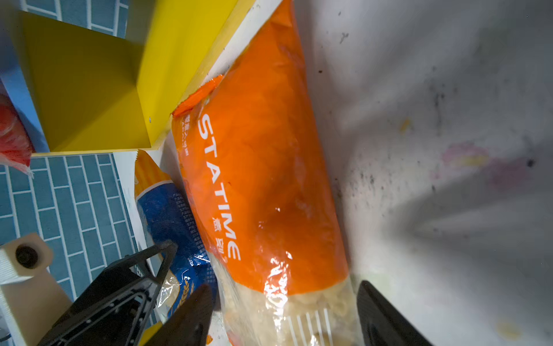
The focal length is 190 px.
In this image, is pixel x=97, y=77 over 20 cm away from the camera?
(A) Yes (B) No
(A) Yes
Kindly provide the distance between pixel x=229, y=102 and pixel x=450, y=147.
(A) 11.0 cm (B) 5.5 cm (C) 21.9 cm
(A) 11.0 cm
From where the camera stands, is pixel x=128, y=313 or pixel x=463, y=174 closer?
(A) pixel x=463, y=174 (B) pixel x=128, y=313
(A) pixel x=463, y=174
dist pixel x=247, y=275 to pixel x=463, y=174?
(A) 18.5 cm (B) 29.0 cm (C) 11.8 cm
(C) 11.8 cm
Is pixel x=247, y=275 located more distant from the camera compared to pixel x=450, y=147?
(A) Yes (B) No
(A) Yes
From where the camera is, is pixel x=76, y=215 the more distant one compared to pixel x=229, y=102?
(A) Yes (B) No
(A) Yes
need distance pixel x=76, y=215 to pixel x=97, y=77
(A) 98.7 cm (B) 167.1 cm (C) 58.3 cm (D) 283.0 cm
(C) 58.3 cm
